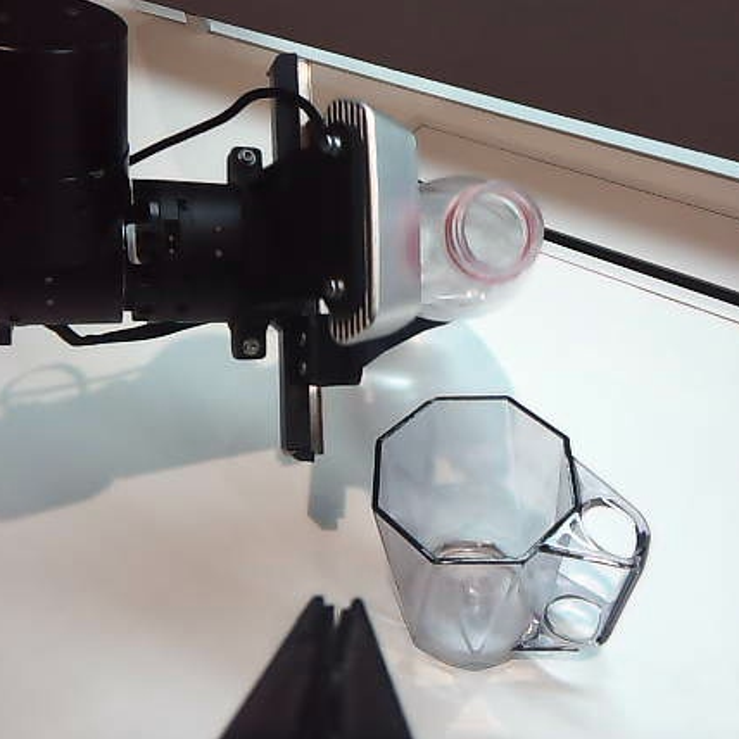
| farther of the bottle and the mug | mug |
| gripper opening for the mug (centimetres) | 9.0 |
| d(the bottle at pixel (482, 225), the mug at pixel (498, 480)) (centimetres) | 13.5 |
